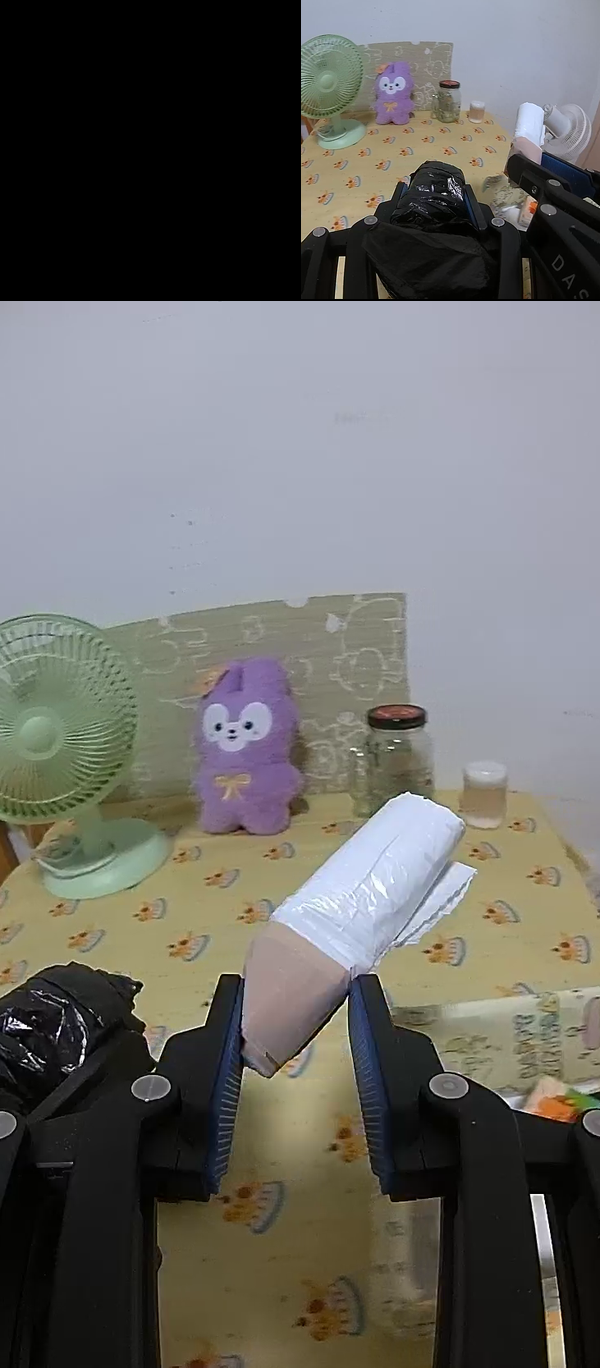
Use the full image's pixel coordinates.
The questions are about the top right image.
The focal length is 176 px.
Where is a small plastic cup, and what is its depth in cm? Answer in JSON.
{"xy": [477, 112], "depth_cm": 61.7}
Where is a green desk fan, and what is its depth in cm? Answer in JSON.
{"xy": [324, 86], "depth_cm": 33.5}
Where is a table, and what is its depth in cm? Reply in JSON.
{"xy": [388, 166], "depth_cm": 42.1}
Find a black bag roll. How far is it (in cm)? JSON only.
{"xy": [436, 191], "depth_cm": 9.6}
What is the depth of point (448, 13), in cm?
51.6
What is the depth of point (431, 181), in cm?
10.2
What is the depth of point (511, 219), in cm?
26.0
